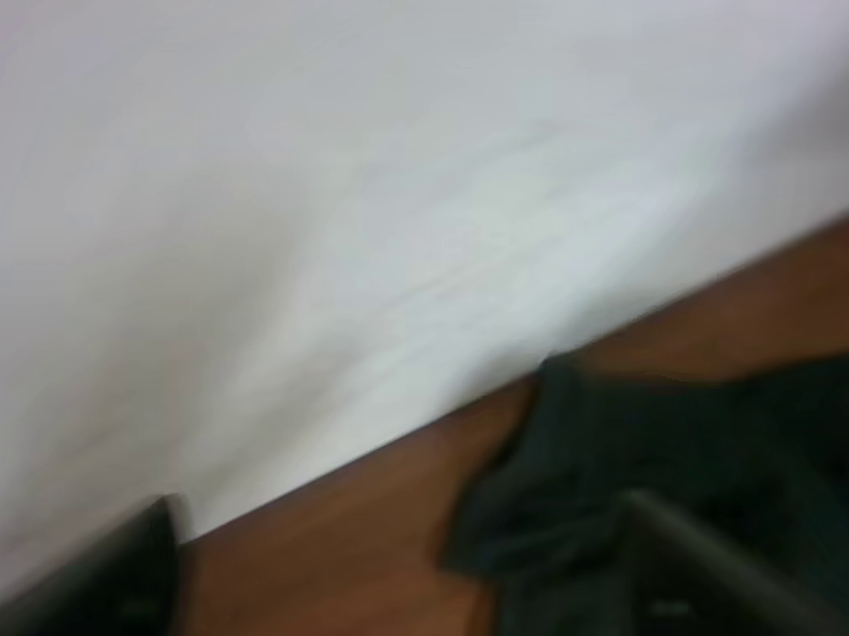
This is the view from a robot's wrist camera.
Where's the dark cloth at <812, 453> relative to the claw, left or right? right
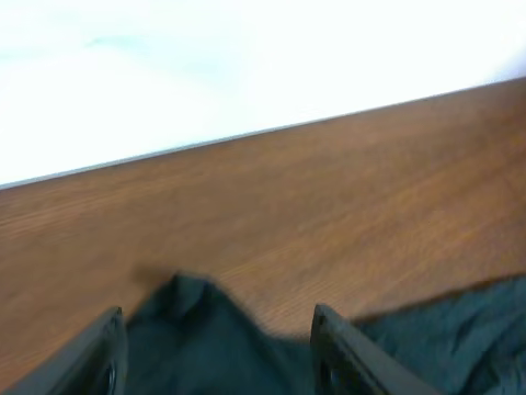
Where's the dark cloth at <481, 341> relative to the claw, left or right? right
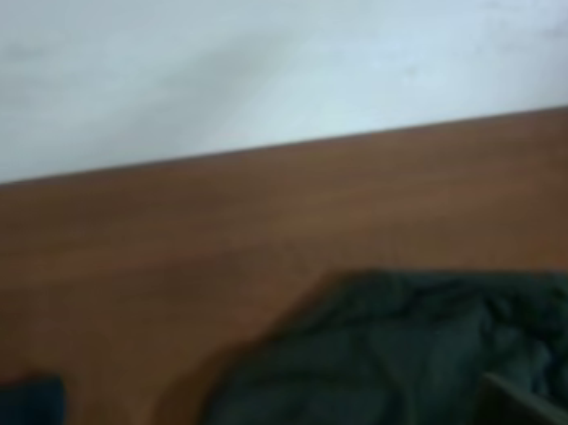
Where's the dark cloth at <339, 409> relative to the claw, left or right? right
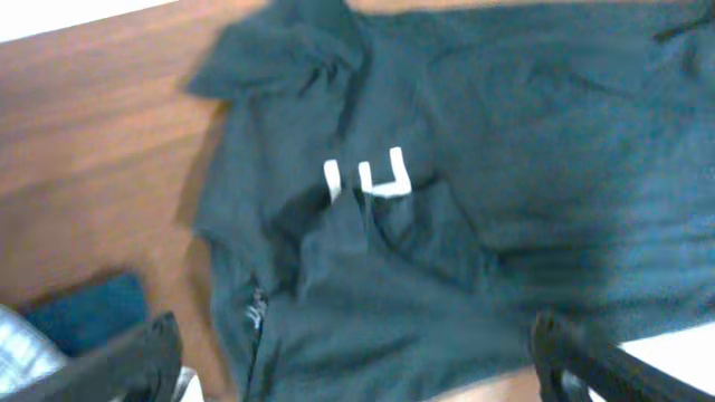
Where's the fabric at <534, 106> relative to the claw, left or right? right
